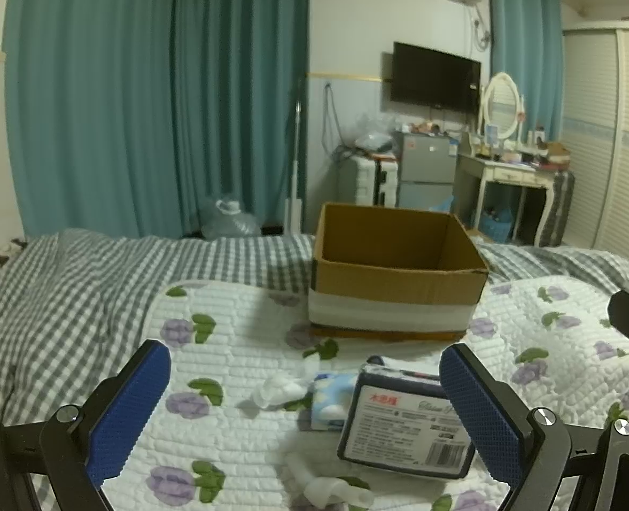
**Question:** How much farther off is the checked blanket at [54, 288] than the white quilt at [225, 432]? Reply in plain English.
**Answer:** 9.1 centimetres.

**Question:** Say which is nearer to the lens: the dark tissue pack at [404, 422] or point [227, 116]. Reply in plain English.
**Answer:** The dark tissue pack at [404, 422].

**Question:** Give me the range from the camera to point [421, 310]. Reply in plain English.
**Answer:** It's roughly 38.4 centimetres from the lens.

**Question:** In terms of depth, which comes first from the camera: point [503, 109] or point [221, 201]? Reply in plain English.
**Answer:** Pretty sure it's point [221, 201].

